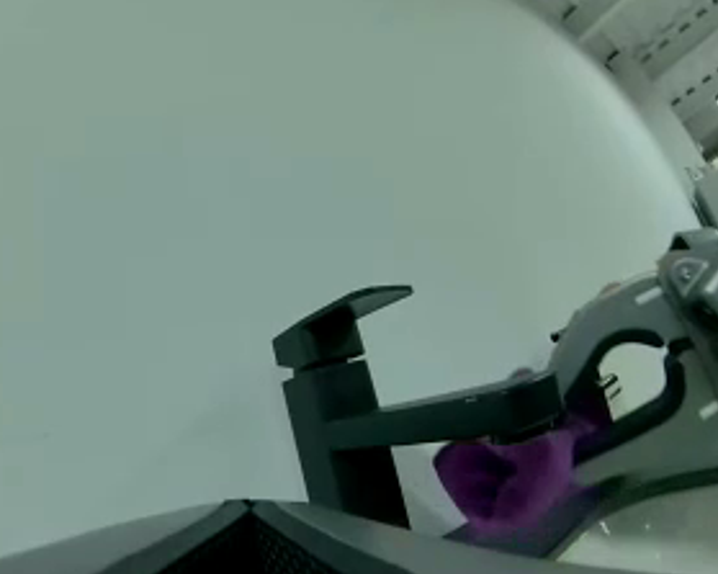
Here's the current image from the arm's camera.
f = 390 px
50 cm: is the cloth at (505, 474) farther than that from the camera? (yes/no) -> No
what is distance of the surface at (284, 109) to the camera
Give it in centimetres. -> 39.2
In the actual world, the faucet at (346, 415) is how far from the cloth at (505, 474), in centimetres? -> 9.9
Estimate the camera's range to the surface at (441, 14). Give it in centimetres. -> 84.0
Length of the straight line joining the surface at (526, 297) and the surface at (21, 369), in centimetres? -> 53.1
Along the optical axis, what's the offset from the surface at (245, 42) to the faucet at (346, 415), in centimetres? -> -20.4
